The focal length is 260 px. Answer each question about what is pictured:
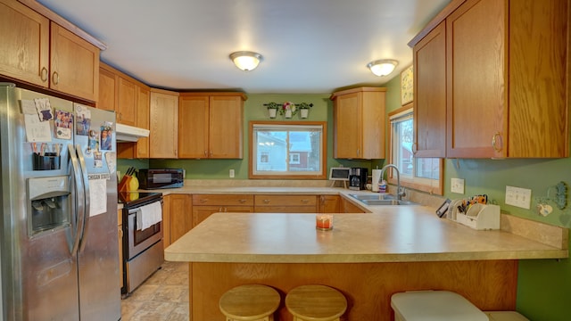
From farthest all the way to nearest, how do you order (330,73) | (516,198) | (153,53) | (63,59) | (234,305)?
1. (330,73)
2. (153,53)
3. (63,59)
4. (516,198)
5. (234,305)

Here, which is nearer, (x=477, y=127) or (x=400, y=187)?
(x=477, y=127)

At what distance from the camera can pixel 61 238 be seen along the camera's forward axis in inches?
60.7

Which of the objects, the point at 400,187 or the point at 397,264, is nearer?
the point at 397,264

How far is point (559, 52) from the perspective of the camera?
117cm

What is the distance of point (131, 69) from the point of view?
2.87 metres

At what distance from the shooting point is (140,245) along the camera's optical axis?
2637 mm

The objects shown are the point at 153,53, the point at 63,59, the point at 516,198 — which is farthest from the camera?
the point at 153,53

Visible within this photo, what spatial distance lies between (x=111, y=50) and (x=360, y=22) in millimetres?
2171

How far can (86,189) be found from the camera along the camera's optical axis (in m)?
1.64

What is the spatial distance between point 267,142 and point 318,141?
0.78m

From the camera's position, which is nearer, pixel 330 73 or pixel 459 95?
pixel 459 95

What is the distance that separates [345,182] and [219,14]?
8.89 ft

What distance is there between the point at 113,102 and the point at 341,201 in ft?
9.27

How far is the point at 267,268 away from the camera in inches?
55.4

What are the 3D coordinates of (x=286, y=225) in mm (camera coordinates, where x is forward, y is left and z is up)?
(1588, -8, -395)

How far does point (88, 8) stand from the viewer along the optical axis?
1.71 metres

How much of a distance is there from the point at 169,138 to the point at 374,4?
9.74 ft

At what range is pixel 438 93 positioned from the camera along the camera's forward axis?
65.8 inches

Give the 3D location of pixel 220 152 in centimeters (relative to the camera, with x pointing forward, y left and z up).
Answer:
(367, 91, 11)

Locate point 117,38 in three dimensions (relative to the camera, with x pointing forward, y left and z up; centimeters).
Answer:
(213, 138, 100)

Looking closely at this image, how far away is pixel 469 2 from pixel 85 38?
2.60 m

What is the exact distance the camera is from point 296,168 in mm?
4012
